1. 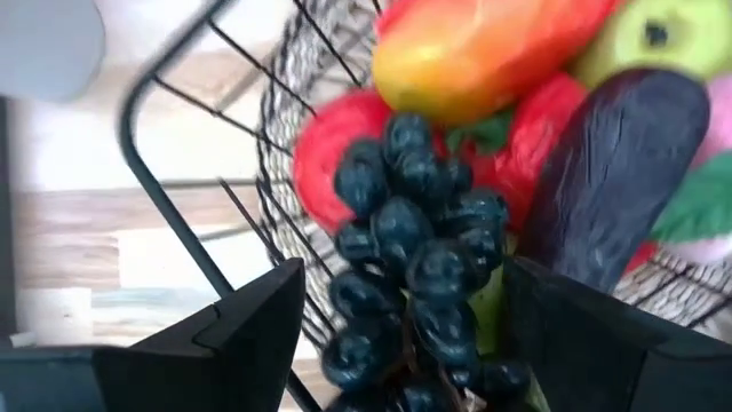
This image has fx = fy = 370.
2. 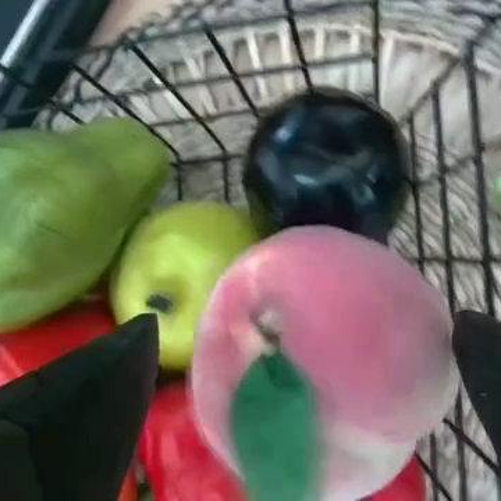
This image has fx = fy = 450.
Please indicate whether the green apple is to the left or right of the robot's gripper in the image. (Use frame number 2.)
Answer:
left
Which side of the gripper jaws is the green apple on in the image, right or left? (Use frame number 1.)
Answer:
right
